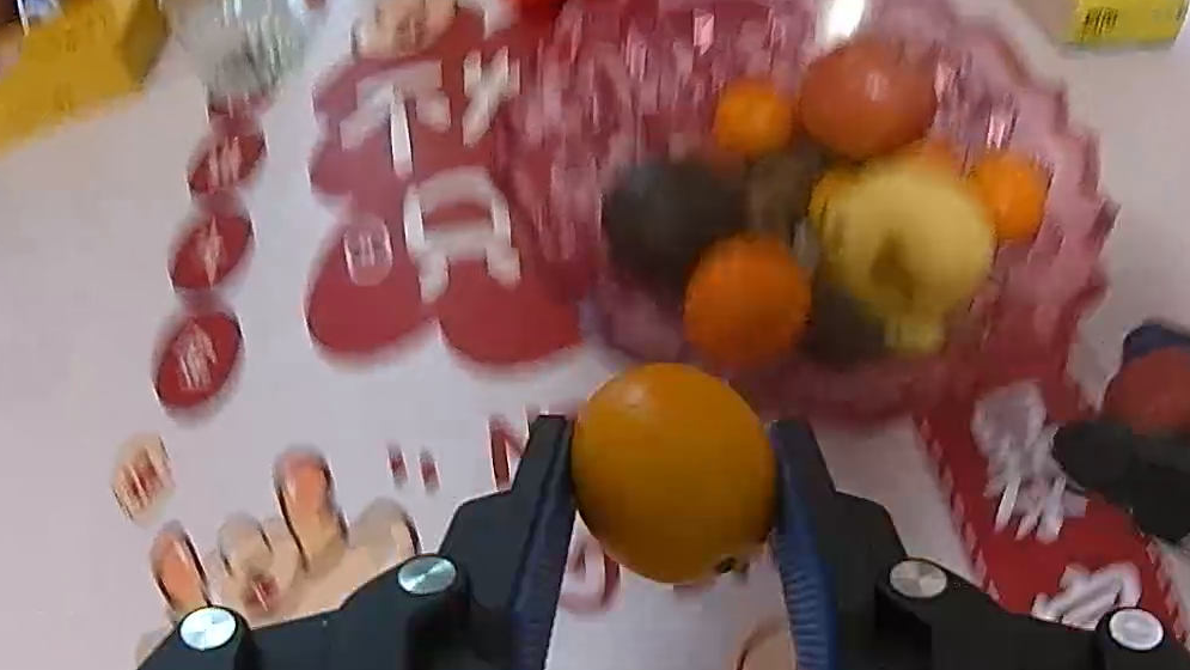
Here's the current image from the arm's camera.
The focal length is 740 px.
The real width of the orange located at [673, 467] is roughly 31 mm.
Between the pink bowl and the orange located at [673, 467], the one that lies farther from the camera is the pink bowl.
The yellow box located at [96, 50] sits 394 mm from the camera.
